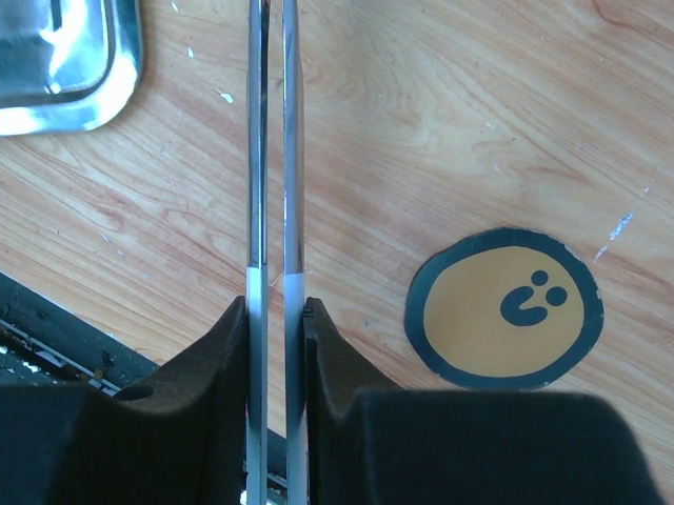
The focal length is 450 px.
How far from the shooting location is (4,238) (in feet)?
0.72

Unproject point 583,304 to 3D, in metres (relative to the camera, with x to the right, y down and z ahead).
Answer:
(0.116, 0.025, 0.224)

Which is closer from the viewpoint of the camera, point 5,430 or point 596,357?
point 5,430

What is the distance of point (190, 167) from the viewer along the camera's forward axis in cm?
21.2

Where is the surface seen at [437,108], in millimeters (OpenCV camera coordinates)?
(45, -65, 208)

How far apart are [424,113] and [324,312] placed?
12.2cm

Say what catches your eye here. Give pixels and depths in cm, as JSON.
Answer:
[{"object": "yellow round sticker", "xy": [503, 304], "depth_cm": 22.4}]

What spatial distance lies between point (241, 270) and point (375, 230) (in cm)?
6.8

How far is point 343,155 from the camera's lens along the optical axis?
21.2 centimetres

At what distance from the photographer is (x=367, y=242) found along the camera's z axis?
0.720 ft

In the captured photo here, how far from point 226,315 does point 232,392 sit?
0.04 m

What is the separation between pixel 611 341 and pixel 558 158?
0.09 m

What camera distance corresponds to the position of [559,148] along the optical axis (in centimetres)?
21.2

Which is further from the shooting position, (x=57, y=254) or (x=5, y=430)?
(x=57, y=254)

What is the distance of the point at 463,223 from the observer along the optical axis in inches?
8.58

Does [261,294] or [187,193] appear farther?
[187,193]

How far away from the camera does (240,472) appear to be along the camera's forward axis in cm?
9.3

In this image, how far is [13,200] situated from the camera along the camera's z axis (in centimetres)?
21.5
